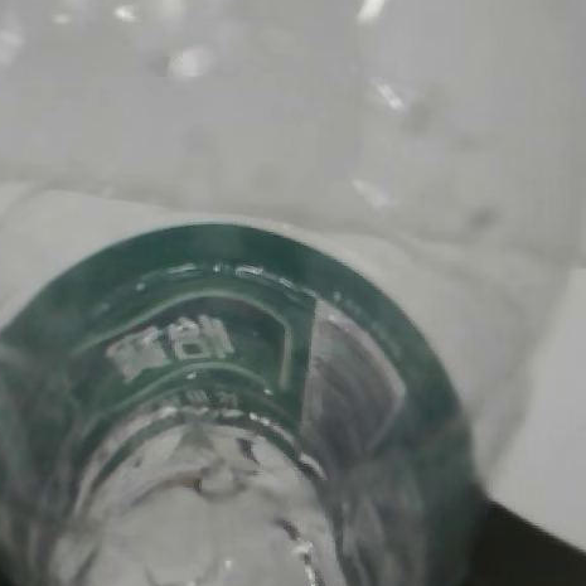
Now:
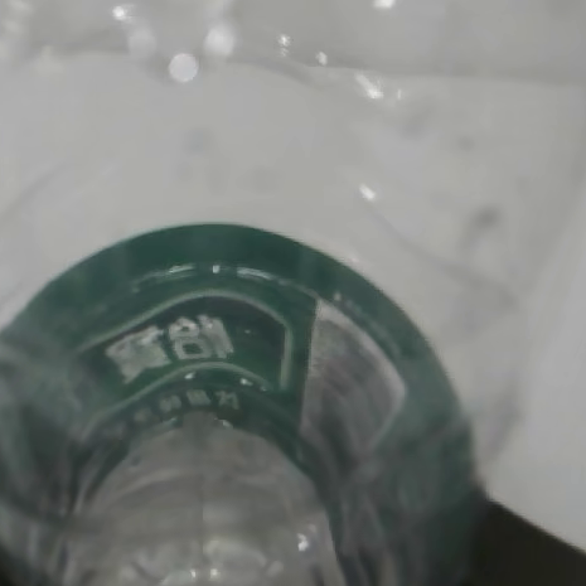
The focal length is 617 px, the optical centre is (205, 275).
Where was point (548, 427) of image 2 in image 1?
out of view
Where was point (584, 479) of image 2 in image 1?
out of view
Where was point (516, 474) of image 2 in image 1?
out of view
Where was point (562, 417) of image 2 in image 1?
out of view
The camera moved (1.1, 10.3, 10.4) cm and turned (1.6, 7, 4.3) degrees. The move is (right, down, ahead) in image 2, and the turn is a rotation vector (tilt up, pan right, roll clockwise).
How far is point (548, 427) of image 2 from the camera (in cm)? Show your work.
Same point in image 1: out of view, so can't triangulate
Estimated depth ≈ 17.2 cm
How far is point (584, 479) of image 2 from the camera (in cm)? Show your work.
Same point in image 1: out of view, so can't triangulate
Estimated depth ≈ 16.0 cm
